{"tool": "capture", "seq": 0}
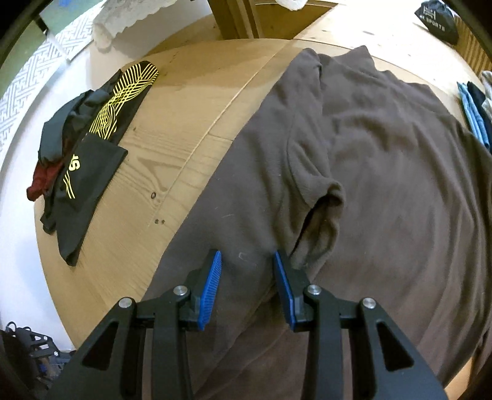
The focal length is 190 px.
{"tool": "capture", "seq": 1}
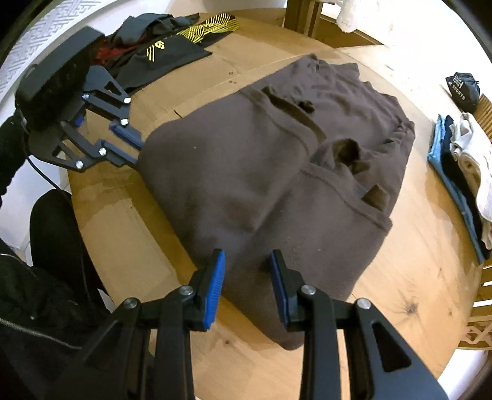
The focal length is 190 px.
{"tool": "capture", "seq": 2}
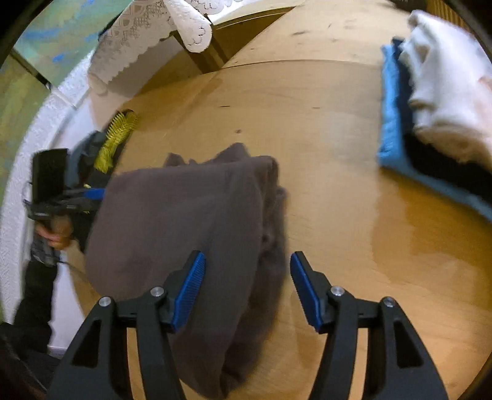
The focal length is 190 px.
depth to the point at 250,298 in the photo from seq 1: 0.124 m.
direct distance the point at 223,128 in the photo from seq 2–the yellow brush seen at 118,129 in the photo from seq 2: 0.365 m.
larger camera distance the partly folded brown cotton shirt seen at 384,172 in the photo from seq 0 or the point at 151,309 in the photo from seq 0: The partly folded brown cotton shirt seen at 384,172 in the photo from seq 0.
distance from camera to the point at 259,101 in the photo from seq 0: 0.188 m.
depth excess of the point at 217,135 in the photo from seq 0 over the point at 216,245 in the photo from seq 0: 0.059 m.
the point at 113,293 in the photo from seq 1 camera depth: 0.156 m.
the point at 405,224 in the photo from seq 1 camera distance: 0.178 m.
